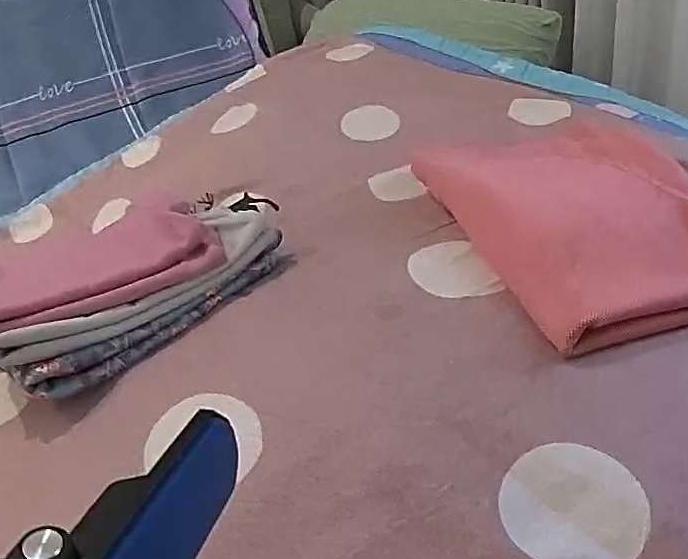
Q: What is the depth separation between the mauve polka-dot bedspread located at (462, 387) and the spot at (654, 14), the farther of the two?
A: Approx. 53.5 cm.
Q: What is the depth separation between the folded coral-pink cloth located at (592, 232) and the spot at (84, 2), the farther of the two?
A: Approx. 62.4 cm.
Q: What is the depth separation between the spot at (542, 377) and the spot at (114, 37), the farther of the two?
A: Approx. 72.6 cm.
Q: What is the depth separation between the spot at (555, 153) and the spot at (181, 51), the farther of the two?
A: Approx. 58.8 cm.
